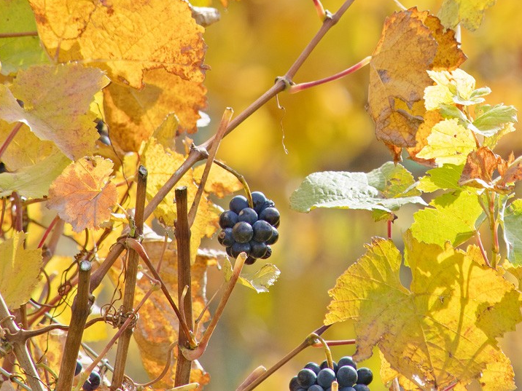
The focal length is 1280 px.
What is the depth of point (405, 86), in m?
0.973
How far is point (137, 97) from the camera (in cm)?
103.8
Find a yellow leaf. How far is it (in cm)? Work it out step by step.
Position in the image: (407, 73)
Edges: (387, 143), (423, 11)
Apparent size = √((423 − 387)² + (143 − 11)²) = 137 px
True size ≈ 10.4 cm
Distance = focal length × true size / apparent size = 1280 × 10.4 / 137 = 97.2 cm
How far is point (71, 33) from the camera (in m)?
0.964
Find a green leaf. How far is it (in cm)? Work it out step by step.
Position in the image: (358, 191)
Edges: (291, 196), (417, 191)
Apparent size = √((417 − 291)² + (196 − 191)²) = 126 px
True size ≈ 9.7 cm
Distance = focal length × true size / apparent size = 1280 × 9.7 / 126 = 98.5 cm
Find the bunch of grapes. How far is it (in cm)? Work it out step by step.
Position in the image: (249, 226)
Edges: (246, 263), (260, 192)
Apparent size = √((260 − 246)² + (263 − 192)²) = 72 px
True size ≈ 5.7 cm
Distance = focal length × true size / apparent size = 1280 × 5.7 / 72 = 101.3 cm
